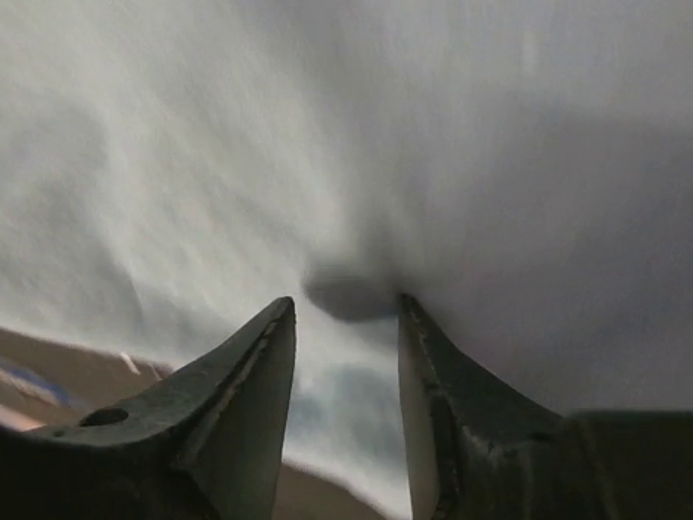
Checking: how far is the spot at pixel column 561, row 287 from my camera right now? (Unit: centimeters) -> about 12.1 centimeters
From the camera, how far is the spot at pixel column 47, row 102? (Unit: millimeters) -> about 160 millimeters
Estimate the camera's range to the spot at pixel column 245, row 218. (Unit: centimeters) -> about 15.2 centimeters
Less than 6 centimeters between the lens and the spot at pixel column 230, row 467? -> nope
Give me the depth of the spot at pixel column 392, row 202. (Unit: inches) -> about 5.0 inches
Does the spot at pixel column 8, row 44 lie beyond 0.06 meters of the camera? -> yep
